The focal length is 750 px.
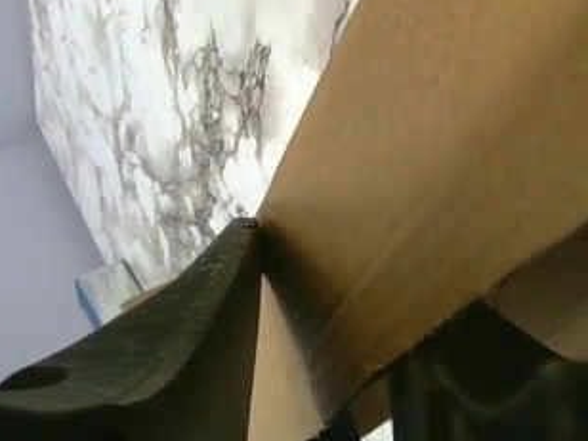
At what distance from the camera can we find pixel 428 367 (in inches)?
3.19

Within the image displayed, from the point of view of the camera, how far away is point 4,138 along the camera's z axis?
2.946 ft

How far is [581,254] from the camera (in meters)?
0.210

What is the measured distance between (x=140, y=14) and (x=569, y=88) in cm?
41.3

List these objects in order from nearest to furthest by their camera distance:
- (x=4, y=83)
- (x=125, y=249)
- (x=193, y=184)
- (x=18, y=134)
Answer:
(x=193, y=184)
(x=125, y=249)
(x=4, y=83)
(x=18, y=134)

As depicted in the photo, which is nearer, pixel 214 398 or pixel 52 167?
pixel 214 398

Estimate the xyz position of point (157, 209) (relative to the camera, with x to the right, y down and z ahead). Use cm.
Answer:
(-10.2, -1.0, 58.0)

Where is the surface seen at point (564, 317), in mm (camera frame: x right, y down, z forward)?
(83, 30, 229)

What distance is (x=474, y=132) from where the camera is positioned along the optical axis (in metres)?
0.091

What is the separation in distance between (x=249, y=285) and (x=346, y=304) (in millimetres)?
16

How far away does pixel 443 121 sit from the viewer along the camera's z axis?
0.098 metres

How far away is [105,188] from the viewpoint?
2.303 feet

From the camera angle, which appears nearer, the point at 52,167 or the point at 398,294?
the point at 398,294

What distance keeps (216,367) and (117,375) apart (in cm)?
1.7

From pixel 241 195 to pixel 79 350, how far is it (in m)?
0.332

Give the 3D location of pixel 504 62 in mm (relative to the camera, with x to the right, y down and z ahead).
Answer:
(25, -19, 86)

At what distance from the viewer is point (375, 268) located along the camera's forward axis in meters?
0.112

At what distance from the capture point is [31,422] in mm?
47

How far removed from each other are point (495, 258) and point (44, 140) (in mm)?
911

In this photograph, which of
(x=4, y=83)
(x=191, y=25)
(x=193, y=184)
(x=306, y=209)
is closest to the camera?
(x=306, y=209)

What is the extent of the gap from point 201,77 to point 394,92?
12.07 inches

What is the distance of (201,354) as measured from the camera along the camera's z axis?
0.288 feet

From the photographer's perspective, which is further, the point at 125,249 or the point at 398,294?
the point at 125,249
